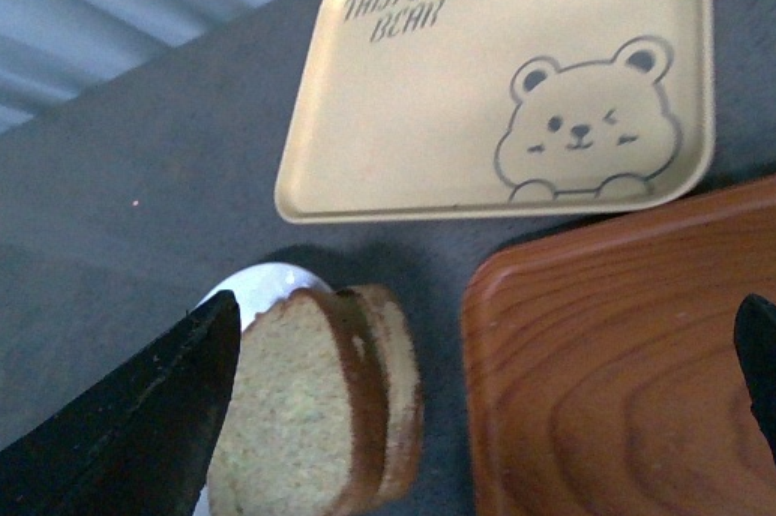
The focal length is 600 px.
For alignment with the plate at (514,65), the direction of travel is right.
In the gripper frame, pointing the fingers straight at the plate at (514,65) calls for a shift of 3.8 cm right and 5.8 cm down.
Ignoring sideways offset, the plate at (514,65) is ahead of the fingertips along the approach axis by 28.6 cm.
